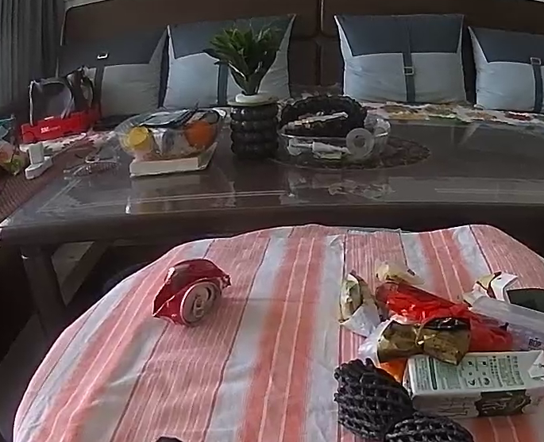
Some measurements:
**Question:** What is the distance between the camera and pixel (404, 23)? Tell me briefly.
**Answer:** Measured from the camera, pixel (404, 23) is 204.3 cm away.

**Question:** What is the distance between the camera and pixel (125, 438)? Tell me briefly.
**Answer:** Measured from the camera, pixel (125, 438) is 37.3 cm away.

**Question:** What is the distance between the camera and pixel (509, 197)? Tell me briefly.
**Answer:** Measured from the camera, pixel (509, 197) is 76.3 cm away.

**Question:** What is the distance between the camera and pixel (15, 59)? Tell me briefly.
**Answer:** Measured from the camera, pixel (15, 59) is 206.8 cm away.

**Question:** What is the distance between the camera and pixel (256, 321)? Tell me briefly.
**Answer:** Measured from the camera, pixel (256, 321) is 52.1 cm away.

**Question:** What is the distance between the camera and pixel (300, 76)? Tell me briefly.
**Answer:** Measured from the camera, pixel (300, 76) is 222.6 cm away.

